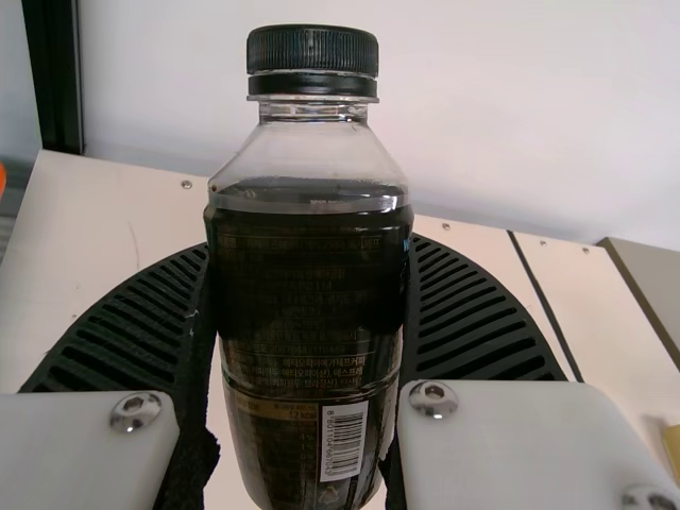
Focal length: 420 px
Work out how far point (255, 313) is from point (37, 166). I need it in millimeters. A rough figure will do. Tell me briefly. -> Around 558 mm, point to point.
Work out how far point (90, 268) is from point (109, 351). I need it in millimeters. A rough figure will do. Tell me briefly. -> Around 445 mm, point to point.
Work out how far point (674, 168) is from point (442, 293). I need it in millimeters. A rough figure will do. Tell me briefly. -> Around 955 mm, point to point.
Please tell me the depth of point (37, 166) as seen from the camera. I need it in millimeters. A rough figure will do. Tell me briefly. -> Depth: 515 mm.
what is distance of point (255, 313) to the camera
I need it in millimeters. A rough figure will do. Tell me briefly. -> The depth is 105 mm.
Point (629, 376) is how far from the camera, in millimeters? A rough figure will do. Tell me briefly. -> It's about 701 mm away.
